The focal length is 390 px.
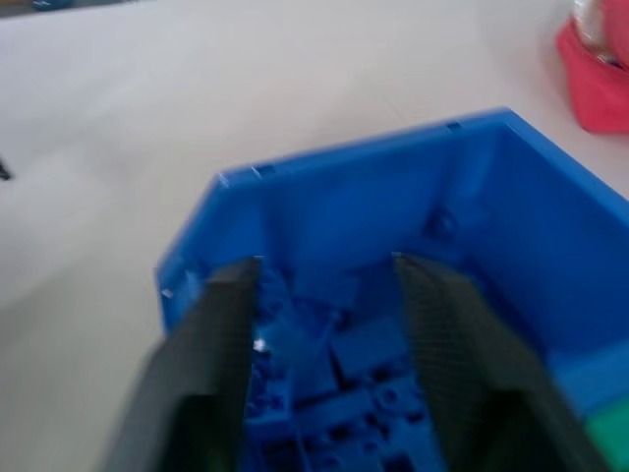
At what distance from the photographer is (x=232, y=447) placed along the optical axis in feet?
0.224

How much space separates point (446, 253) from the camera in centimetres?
21.1

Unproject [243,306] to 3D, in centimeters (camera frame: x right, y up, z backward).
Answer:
(-1.3, -1.4, -7.6)

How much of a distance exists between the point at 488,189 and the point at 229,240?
12.8 centimetres

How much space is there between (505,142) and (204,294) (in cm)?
16.0

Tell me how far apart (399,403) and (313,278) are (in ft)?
0.222

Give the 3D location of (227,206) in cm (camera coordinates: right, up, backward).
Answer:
(-3.2, 1.1, -15.1)

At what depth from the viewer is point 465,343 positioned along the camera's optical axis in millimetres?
63

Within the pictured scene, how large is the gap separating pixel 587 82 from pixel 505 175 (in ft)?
0.616

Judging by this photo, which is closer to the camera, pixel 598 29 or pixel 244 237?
pixel 244 237

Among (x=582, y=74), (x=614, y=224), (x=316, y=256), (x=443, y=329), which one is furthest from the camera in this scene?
(x=582, y=74)

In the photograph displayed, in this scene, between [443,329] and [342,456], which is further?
[342,456]

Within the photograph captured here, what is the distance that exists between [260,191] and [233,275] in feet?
0.251

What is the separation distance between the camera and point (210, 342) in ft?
0.212

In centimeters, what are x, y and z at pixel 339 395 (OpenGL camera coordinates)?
(1.2, -6.5, -15.7)

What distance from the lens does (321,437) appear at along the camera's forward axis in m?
0.147

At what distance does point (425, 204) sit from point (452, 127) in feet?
0.128

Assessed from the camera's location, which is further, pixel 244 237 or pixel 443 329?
pixel 244 237

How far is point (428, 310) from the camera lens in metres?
0.077

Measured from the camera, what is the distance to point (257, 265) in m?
0.090

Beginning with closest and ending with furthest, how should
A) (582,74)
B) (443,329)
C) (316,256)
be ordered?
(443,329), (316,256), (582,74)

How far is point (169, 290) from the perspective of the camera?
15.6 cm

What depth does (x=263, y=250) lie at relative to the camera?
0.576 feet
